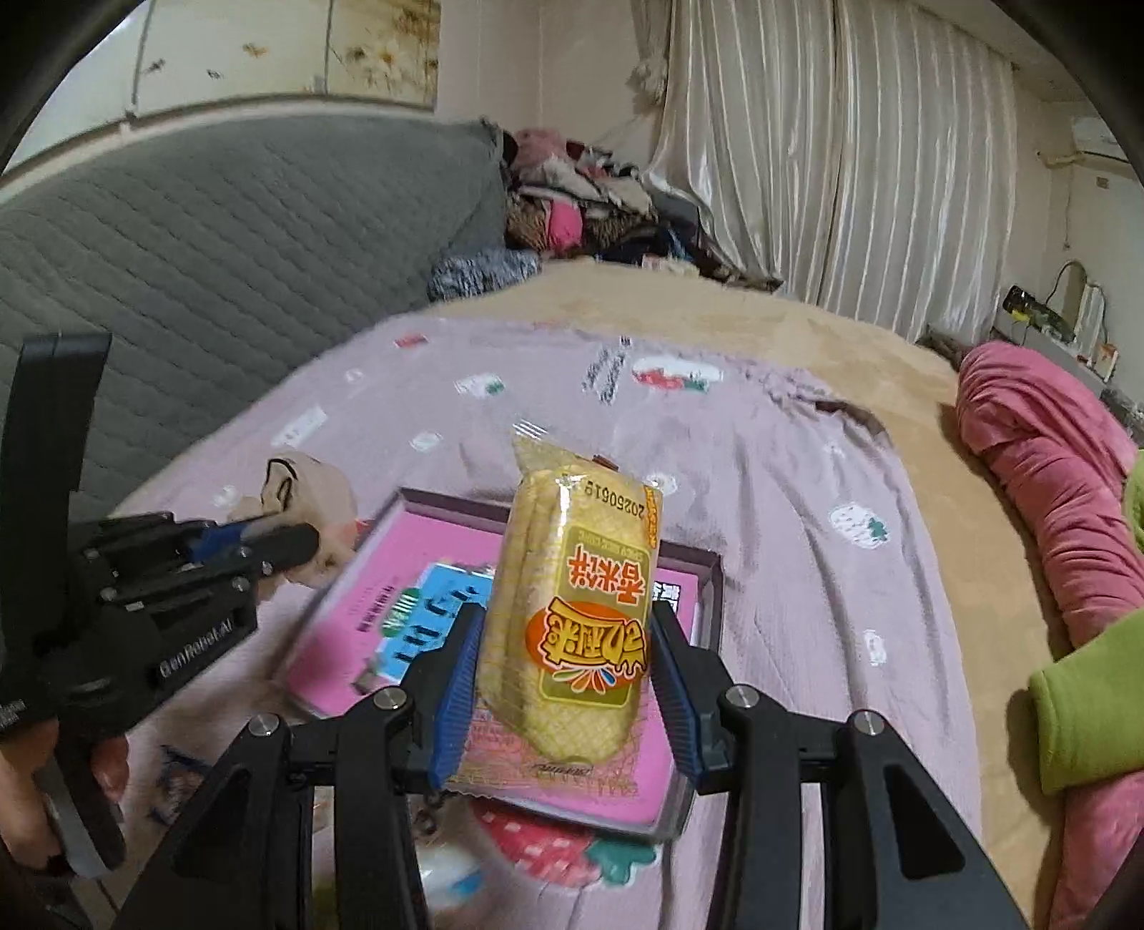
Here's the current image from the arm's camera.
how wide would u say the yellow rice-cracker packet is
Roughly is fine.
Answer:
~39 millimetres
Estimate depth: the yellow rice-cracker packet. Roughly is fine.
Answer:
~98 millimetres
